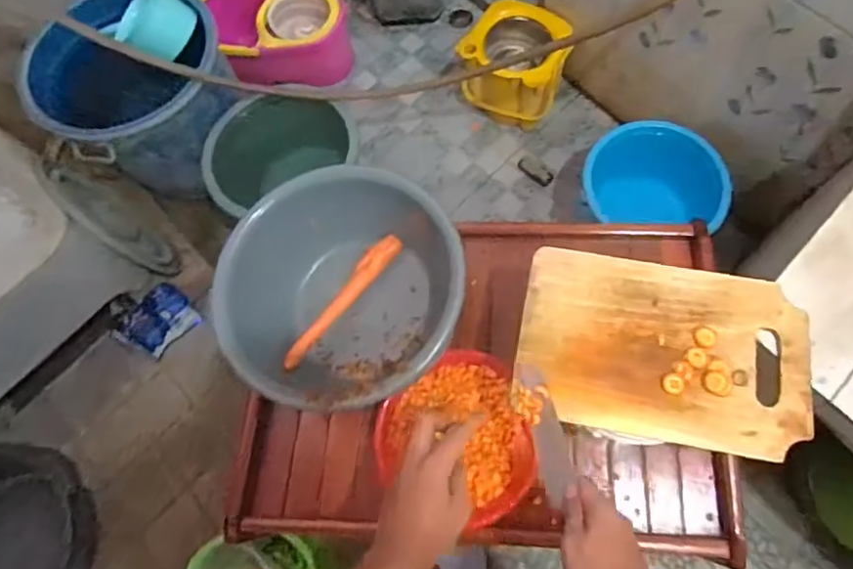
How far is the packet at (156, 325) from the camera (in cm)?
140.1
